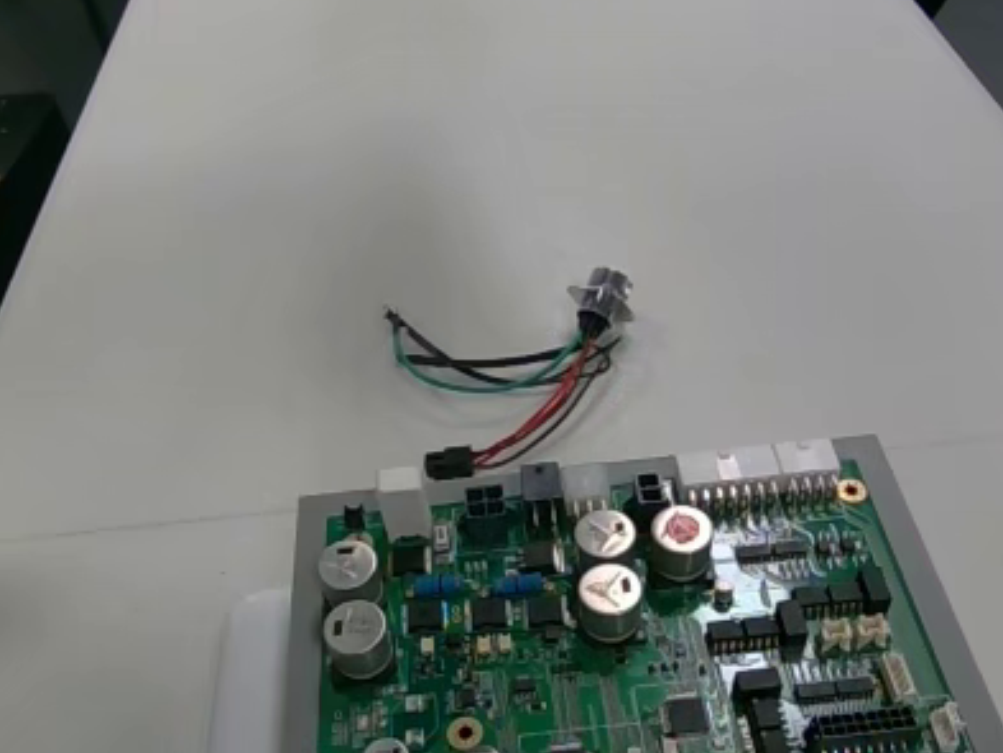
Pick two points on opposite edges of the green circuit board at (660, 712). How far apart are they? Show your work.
Physical size ≈ 17.0 cm
Edges: (317, 746), (944, 684)
Apparent size = √((944 - 317)² + (746 - 684)²) = 630 px
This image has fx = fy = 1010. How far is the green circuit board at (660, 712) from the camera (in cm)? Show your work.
Distance from the camera = focal length × physical size / apparent size = 1010 × 17.0 / 630 = 27.3 cm
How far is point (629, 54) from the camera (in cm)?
82.7
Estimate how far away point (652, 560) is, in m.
0.296
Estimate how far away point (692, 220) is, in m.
0.662
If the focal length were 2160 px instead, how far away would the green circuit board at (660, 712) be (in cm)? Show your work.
Distance from the camera = focal length × physical size / apparent size = 2160 × 17.0 / 630 = 58.3 cm
